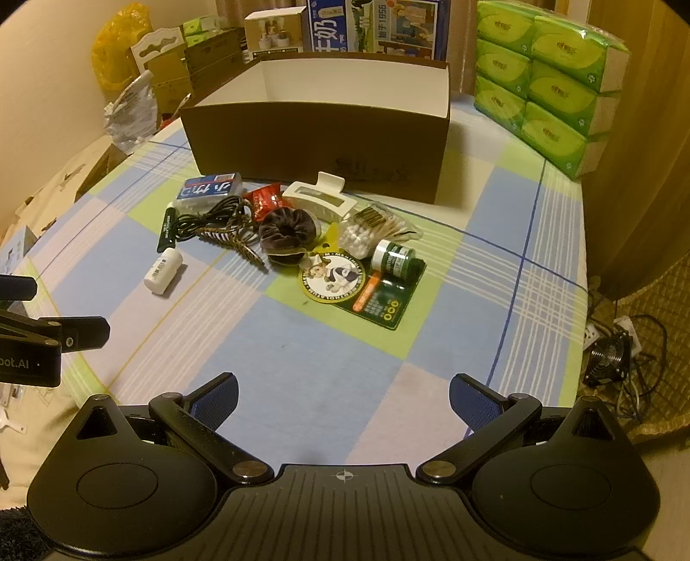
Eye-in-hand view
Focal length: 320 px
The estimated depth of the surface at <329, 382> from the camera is 260 mm.
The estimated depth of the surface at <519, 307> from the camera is 292 mm.
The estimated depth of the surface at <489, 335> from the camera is 277 mm.
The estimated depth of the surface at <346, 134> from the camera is 323 mm.
